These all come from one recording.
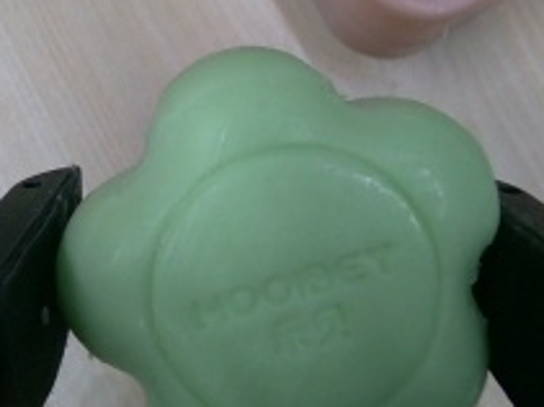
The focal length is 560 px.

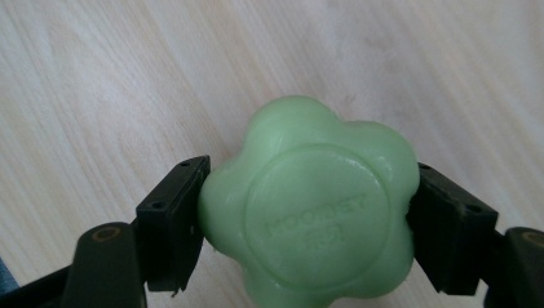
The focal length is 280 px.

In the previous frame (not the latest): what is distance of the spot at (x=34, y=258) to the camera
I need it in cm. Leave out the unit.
7.3
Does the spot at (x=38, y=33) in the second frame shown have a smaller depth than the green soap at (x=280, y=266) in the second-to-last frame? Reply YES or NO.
NO.
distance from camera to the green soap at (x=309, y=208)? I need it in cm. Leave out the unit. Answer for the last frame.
6.9
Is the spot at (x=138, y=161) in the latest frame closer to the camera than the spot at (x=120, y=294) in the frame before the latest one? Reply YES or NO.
NO.
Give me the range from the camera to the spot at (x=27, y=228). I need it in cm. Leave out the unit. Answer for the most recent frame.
11.9
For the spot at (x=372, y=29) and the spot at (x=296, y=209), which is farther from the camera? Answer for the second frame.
spot at (x=372, y=29)
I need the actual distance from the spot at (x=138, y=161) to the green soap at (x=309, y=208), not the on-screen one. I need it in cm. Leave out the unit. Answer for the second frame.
8.3
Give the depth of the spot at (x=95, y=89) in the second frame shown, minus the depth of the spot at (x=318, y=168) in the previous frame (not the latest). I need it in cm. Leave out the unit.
4.7
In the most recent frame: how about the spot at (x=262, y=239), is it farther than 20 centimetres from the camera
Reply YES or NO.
NO.
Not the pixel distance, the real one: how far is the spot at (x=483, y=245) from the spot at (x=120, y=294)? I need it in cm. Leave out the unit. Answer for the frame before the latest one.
5.0
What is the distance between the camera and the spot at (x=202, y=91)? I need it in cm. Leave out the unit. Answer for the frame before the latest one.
7.1
